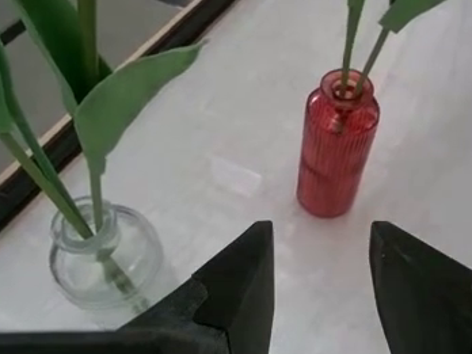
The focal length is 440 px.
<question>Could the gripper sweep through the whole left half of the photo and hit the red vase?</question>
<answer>No</answer>
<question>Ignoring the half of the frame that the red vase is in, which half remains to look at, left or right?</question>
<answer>Left</answer>
